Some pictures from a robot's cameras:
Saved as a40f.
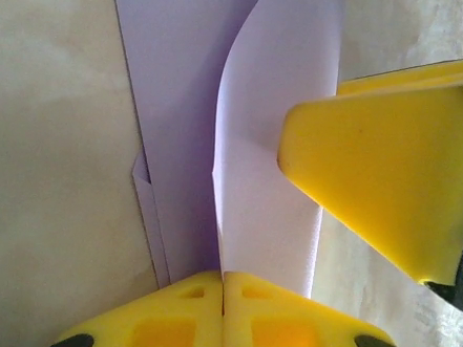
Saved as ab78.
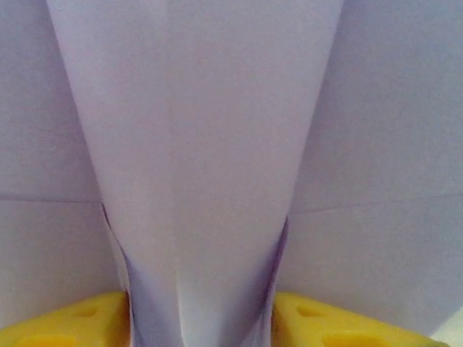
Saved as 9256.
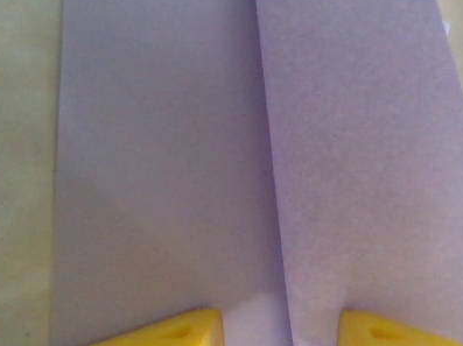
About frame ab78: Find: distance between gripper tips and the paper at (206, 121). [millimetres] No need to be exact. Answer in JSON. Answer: {"answer_mm": 48}
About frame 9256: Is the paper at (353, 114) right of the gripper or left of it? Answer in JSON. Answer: {"answer": "right"}
